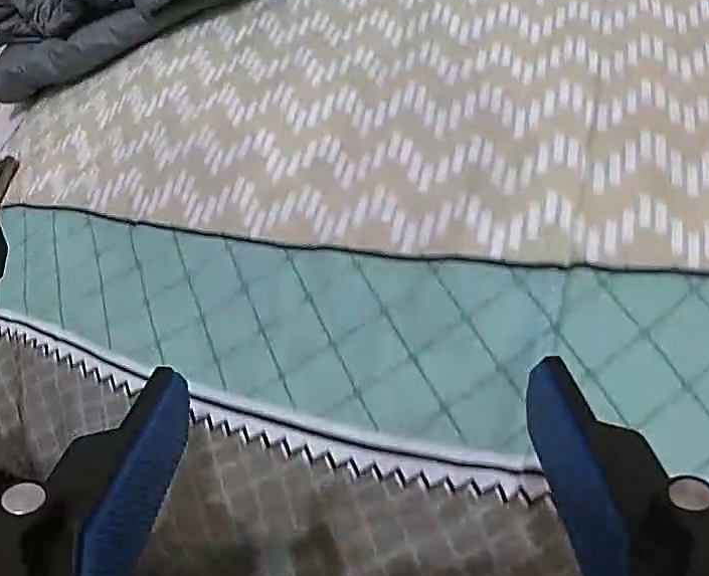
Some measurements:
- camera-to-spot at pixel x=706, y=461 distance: 18 cm.
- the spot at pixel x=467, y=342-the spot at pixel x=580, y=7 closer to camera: The spot at pixel x=467, y=342.
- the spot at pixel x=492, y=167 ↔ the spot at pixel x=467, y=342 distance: 9 cm.
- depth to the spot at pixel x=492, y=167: 27 cm.
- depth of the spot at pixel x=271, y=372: 26 cm.
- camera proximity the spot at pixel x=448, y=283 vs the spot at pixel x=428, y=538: The spot at pixel x=428, y=538.
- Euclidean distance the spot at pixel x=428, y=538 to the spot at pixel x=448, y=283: 10 cm.
